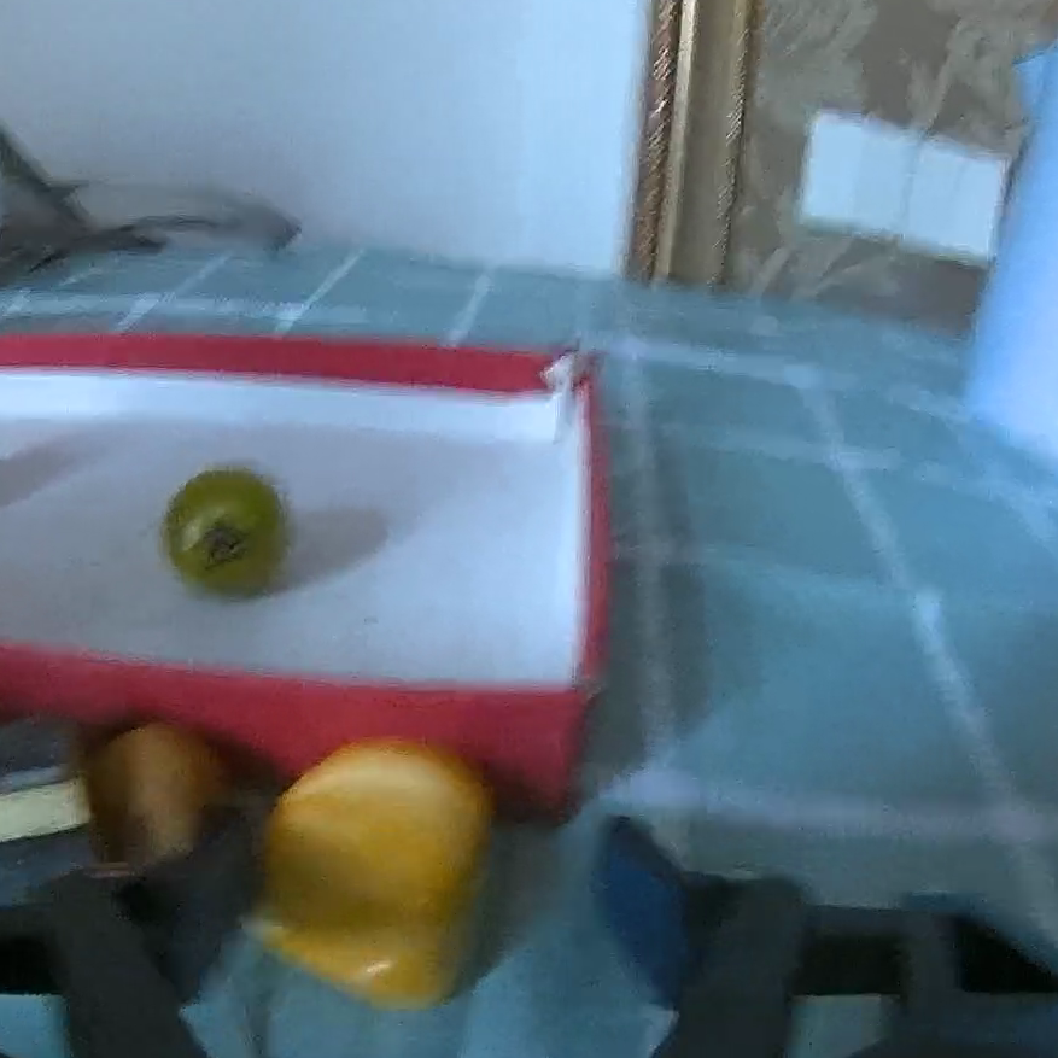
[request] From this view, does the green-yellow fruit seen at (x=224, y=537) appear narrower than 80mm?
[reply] Yep.
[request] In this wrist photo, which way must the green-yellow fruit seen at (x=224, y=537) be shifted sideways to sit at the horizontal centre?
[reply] Right.
